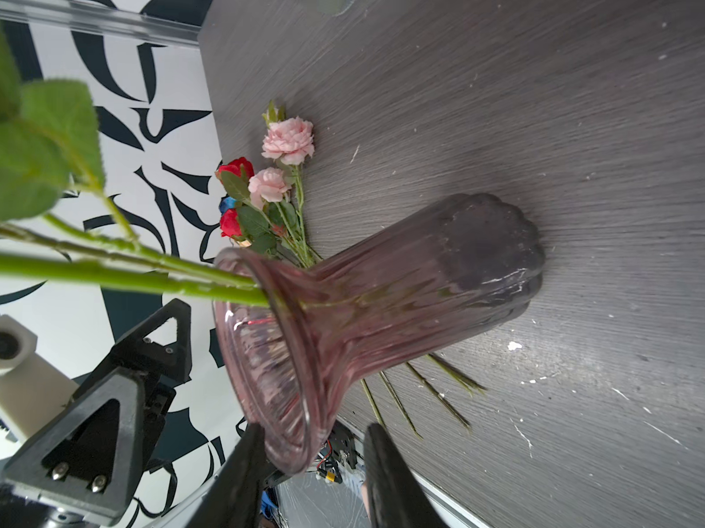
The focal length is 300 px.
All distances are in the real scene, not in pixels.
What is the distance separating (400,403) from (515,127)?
0.995ft

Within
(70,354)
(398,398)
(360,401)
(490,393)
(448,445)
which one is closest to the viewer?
(490,393)

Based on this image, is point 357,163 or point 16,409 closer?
point 16,409

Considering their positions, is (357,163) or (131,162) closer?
(357,163)

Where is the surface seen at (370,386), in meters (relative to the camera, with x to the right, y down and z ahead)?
(0.022, 0.162, 0.423)

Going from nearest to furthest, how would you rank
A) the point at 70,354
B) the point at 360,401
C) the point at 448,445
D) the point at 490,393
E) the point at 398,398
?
1. the point at 490,393
2. the point at 448,445
3. the point at 398,398
4. the point at 360,401
5. the point at 70,354

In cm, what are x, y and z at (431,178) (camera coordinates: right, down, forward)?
(7.0, -7.4, 28.9)

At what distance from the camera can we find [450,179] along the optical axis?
0.276 m

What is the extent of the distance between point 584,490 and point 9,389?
41.5 centimetres

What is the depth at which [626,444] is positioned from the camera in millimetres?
225

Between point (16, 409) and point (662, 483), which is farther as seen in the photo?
point (662, 483)

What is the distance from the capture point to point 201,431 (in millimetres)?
694

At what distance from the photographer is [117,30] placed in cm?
55.2

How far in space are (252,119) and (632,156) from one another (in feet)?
1.645

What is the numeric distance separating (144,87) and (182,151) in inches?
5.39

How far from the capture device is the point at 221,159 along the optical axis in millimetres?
710

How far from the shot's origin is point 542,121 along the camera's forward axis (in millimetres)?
221

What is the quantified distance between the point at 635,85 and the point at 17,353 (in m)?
0.415

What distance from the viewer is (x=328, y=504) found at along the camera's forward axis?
1.955 ft

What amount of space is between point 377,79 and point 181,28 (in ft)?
1.934

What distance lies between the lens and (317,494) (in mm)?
625

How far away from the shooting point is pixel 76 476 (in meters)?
0.150

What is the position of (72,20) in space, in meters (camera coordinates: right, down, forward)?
(-0.525, -0.430, 0.503)
